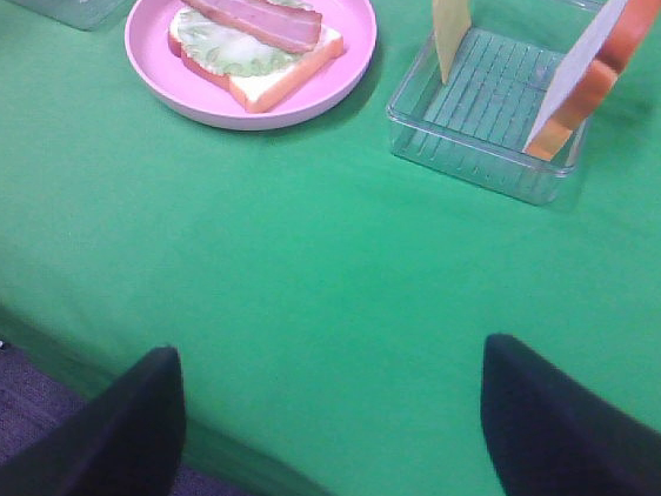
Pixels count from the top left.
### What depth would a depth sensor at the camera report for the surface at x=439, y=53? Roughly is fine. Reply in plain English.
Its depth is about 462 mm.

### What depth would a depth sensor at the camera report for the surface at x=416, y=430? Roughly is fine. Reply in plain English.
It's about 342 mm away.

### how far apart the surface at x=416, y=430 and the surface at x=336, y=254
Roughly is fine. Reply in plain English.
My estimate is 125 mm.

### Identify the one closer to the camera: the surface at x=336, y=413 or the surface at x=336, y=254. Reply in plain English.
It's the surface at x=336, y=413.

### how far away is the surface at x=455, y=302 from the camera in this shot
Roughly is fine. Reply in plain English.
385 mm from the camera.

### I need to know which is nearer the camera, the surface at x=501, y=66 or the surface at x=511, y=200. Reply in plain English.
The surface at x=511, y=200 is nearer.

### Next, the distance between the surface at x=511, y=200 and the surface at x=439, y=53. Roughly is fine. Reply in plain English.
roughly 132 mm

